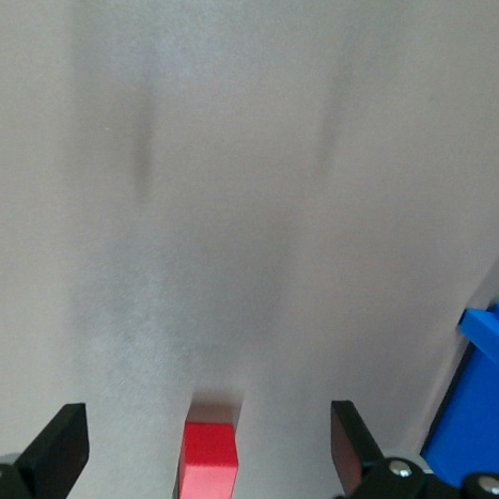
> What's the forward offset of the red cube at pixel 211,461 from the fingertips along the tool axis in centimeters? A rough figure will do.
Roughly 9 cm
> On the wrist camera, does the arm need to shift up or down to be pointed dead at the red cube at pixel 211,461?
Down
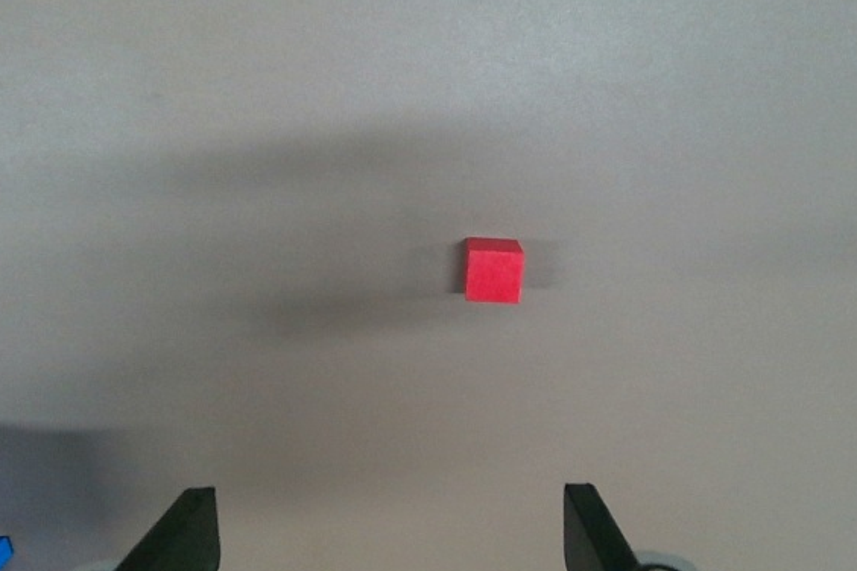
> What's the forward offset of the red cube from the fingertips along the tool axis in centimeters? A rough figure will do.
Roughly 22 cm
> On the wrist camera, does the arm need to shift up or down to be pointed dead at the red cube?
Up
